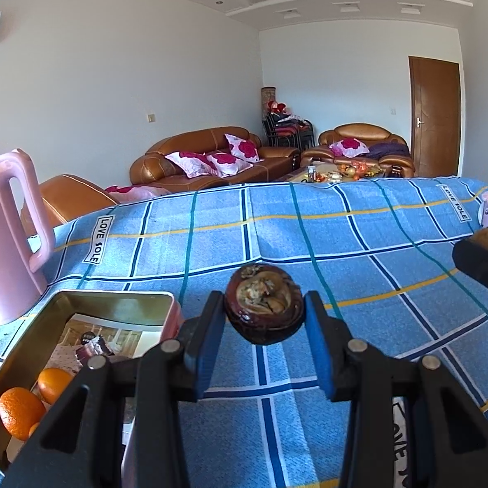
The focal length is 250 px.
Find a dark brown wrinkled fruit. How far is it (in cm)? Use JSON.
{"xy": [265, 308], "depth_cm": 10.6}
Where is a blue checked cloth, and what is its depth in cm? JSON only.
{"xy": [372, 243], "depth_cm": 32.3}
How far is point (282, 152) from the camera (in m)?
3.356
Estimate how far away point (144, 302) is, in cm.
20.1
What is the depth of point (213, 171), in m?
2.292
